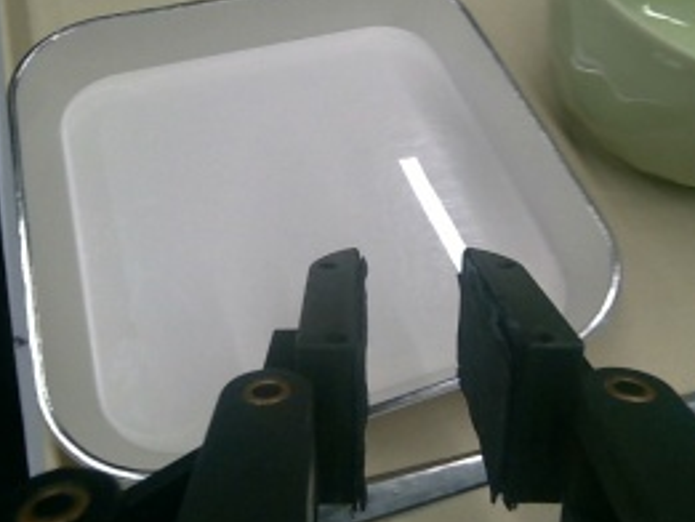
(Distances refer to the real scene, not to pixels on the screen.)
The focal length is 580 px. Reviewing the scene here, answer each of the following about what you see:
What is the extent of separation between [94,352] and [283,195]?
2.80 inches

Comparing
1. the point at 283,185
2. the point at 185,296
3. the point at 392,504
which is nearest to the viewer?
the point at 392,504

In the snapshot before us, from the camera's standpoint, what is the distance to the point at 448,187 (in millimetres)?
187

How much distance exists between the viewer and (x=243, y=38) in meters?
0.219

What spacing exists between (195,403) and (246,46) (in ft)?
0.440

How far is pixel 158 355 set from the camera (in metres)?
0.157

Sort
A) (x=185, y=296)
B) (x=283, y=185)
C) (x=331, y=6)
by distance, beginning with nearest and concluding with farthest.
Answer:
1. (x=185, y=296)
2. (x=283, y=185)
3. (x=331, y=6)

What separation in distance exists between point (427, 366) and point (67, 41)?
0.170m

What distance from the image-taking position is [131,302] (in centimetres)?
16.4

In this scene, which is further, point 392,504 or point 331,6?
point 331,6

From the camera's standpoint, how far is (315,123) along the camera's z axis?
199 mm

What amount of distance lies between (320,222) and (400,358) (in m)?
0.049

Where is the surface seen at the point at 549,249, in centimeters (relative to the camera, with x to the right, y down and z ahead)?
(6.3, -0.4, 17.7)

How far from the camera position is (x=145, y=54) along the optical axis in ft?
0.695

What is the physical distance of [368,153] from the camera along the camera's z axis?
0.193 metres

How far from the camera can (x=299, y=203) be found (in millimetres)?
183

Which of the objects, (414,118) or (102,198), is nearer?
(102,198)

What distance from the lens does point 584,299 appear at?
16.9 centimetres

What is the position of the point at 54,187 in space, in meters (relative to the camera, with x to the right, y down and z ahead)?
(-0.091, -0.023, 0.181)

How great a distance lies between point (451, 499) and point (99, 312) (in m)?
0.106

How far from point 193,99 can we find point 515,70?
0.118 meters

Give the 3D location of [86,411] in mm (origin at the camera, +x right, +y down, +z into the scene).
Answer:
(-66, 38, 147)

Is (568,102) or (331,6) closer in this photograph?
(568,102)
